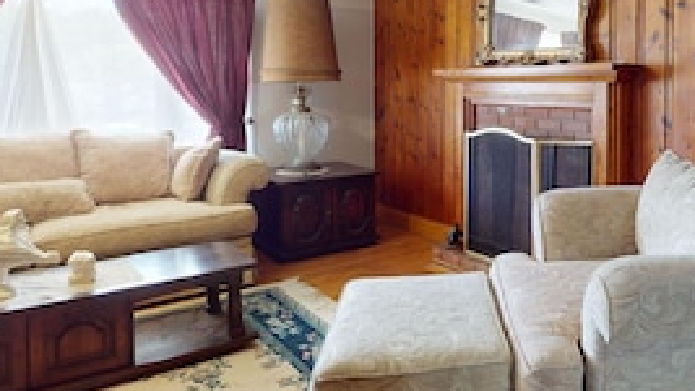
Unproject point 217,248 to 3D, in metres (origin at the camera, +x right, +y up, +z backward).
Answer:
(-0.57, -0.23, -3.39)

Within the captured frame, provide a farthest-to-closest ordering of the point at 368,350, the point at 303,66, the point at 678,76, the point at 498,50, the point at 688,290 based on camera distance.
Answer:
the point at 303,66
the point at 498,50
the point at 678,76
the point at 368,350
the point at 688,290

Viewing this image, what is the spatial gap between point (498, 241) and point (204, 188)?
6.04 feet

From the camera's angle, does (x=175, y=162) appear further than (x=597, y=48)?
Yes

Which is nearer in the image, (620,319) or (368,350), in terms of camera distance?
(620,319)

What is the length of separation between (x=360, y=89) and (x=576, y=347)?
12.7ft

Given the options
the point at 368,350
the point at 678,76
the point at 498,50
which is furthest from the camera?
the point at 498,50

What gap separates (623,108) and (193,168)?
8.51 feet

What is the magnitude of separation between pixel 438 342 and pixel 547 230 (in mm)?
858

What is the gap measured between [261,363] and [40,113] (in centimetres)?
251

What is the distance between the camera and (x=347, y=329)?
6.27 ft

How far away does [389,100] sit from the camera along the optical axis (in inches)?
199

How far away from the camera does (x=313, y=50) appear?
4.36 metres

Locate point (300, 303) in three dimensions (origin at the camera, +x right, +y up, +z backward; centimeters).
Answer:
(-18, -54, -353)

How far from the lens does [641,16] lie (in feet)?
8.81

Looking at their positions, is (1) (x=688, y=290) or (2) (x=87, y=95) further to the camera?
(2) (x=87, y=95)

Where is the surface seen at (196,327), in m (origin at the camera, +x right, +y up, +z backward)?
(-0.65, -0.60, -3.40)

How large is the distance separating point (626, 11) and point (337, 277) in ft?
7.53

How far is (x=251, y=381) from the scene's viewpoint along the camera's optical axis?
2.78 meters

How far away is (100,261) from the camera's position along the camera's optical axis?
11.0ft

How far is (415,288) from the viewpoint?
7.08 ft

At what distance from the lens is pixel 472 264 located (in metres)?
3.80

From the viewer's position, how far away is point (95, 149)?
4.17 meters
